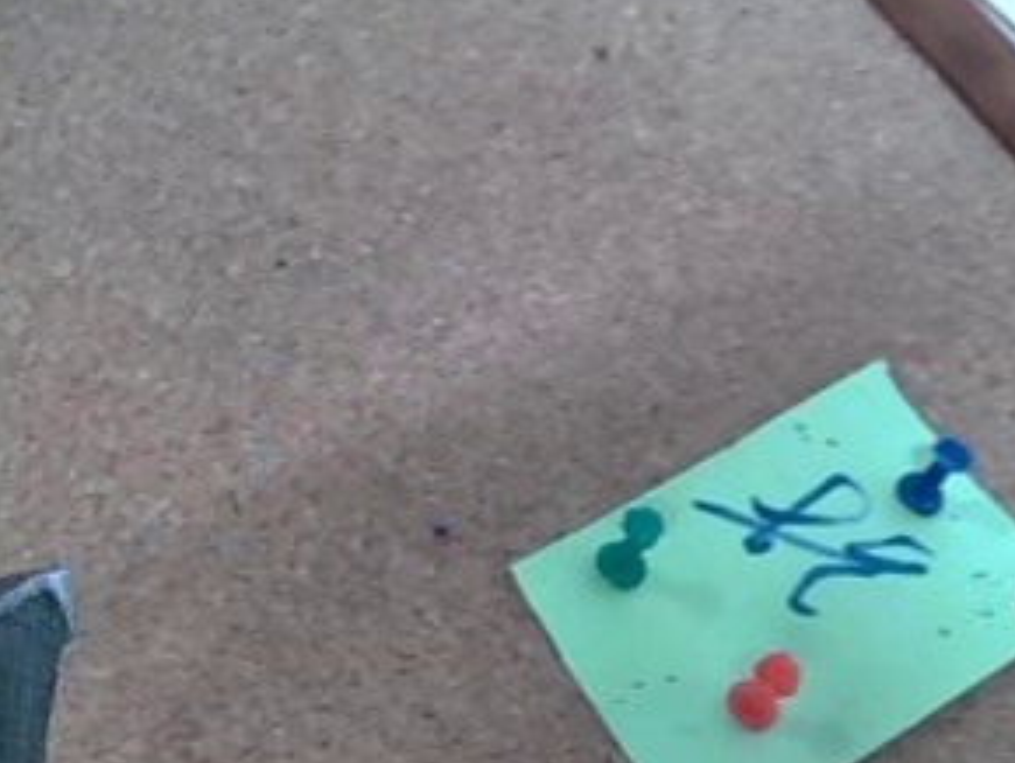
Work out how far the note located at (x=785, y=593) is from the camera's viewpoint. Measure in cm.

20.5 cm

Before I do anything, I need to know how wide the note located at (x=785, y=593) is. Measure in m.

0.051 m

